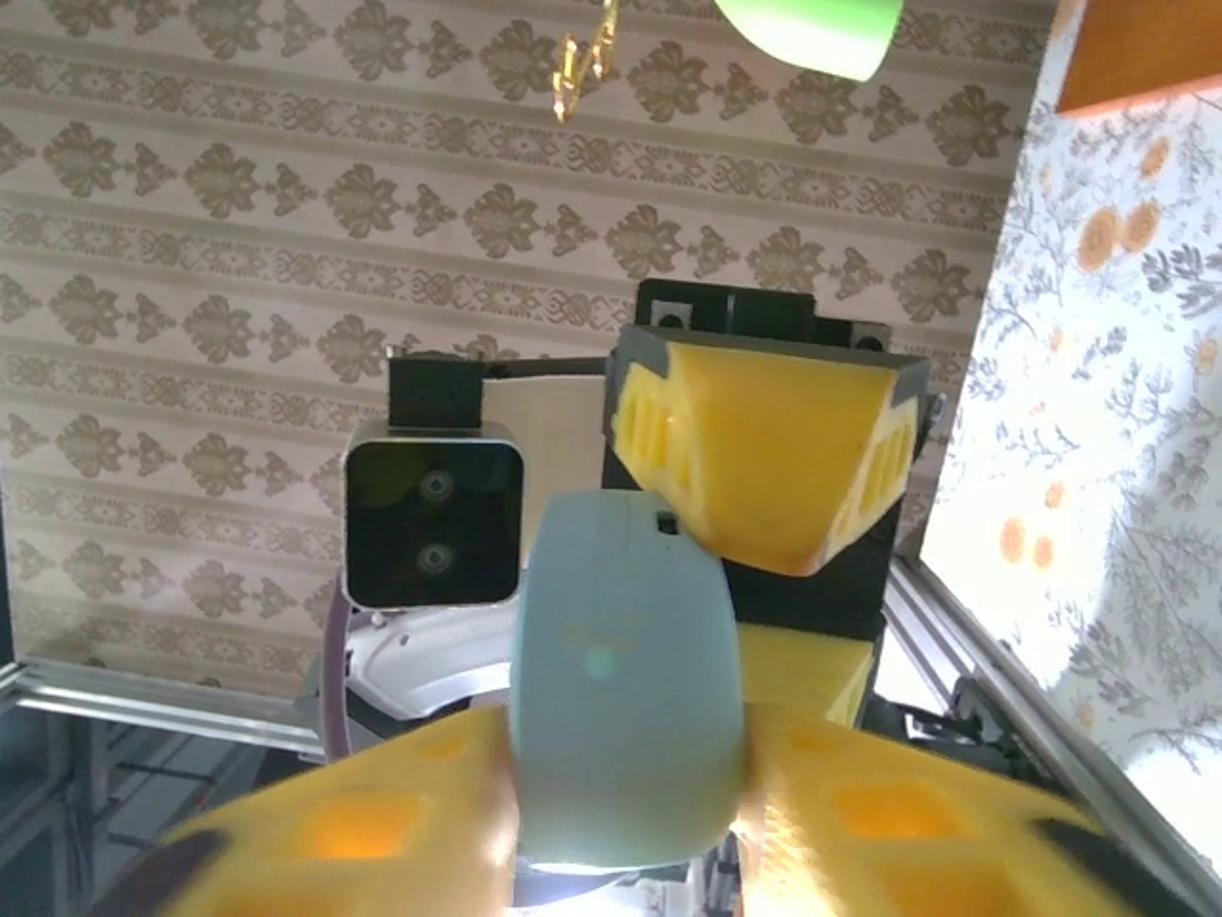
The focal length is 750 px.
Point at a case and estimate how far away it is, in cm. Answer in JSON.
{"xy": [621, 667], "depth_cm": 8.5}
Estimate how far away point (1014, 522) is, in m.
0.514
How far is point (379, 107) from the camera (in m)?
0.687
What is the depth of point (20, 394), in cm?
77.0
